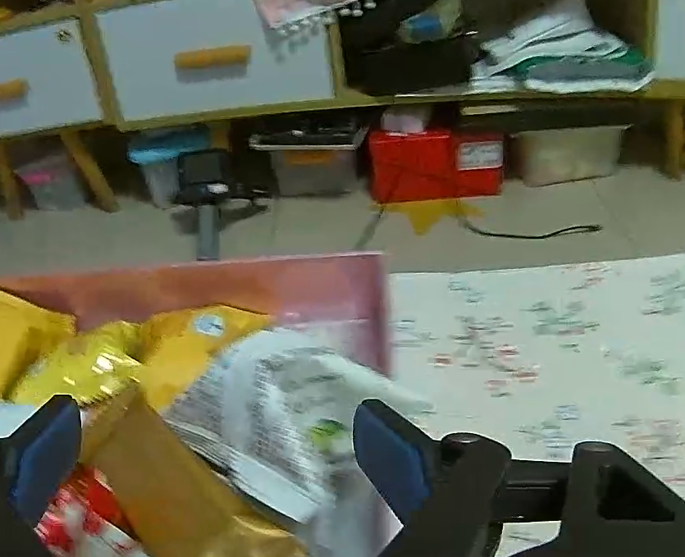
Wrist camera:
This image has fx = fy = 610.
deeper of the spot at pixel (119,361) and the printed white packet at (276,422): The spot at pixel (119,361)
the spot at pixel (230,163) depth value: 95.7 centimeters
the spot at pixel (514,332) camera range: 32.7 centimeters
the spot at pixel (663,34) z distance from camera: 85.7 centimeters
camera distance the spot at pixel (590,10) minus the spot at pixel (121,370): 68.1 centimeters
